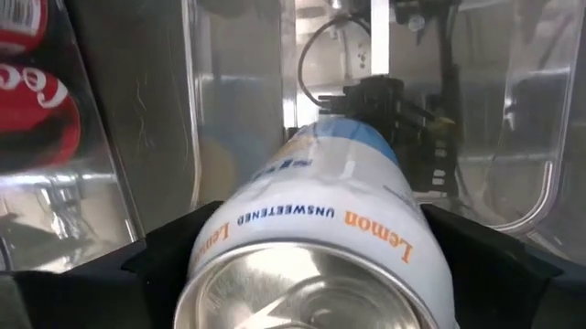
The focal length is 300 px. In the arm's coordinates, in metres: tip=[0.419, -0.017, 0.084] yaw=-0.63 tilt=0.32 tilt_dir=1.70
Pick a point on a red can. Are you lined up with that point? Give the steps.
Red can: at (49, 128)
Going straight down, the gripper lands at: (323, 218)
Gap right in the picture ≈ -0.171 m
Gap up in the picture ≈ 0.035 m
Picture right, in the arm's axes = (cos(yaw), sin(yaw)) = (cos(-0.63), sin(-0.63)) = (0.808, -0.589)
Picture up, in the arm's axes = (-sin(yaw), cos(yaw)) = (0.589, 0.808)
Move = gap right * picture right + gap up * picture up = -0.171 * (0.808, -0.589) + 0.035 * (0.589, 0.808) = (-0.118, 0.129) m
New position = tip + move = (0.419, -0.017) + (-0.118, 0.129) = (0.301, 0.112) m
Distance to move = sqrt((-0.118)^2 + 0.129^2) = 0.175 m
Lined up (within 0.02 m)? 0.175 >= 0.02, so no
